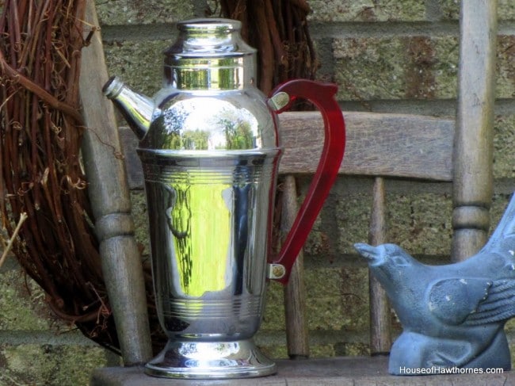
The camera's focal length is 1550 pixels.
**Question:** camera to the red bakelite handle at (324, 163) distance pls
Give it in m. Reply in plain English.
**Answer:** Relative to the camera, the red bakelite handle at (324, 163) sits at a depth of 1.36 meters.

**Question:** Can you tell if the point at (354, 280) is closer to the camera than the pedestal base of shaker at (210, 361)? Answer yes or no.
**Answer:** no

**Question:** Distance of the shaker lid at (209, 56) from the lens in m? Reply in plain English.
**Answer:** The shaker lid at (209, 56) has a depth from the camera of 1.31 meters.

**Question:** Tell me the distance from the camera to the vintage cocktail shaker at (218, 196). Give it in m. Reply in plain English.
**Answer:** The distance from the camera to the vintage cocktail shaker at (218, 196) is 1.30 meters.

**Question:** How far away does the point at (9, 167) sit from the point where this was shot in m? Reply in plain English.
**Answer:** In camera coordinates, the point at (9, 167) has a depth of 1.33 meters.

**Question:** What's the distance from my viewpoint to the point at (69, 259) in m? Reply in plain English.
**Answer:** The point at (69, 259) appears at a camera distance of 1.39 meters.

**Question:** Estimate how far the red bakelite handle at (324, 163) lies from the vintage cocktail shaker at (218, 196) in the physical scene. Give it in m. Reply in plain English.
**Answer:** A string stretched from the vintage cocktail shaker at (218, 196) to the red bakelite handle at (324, 163) would measure 0.12 meters.

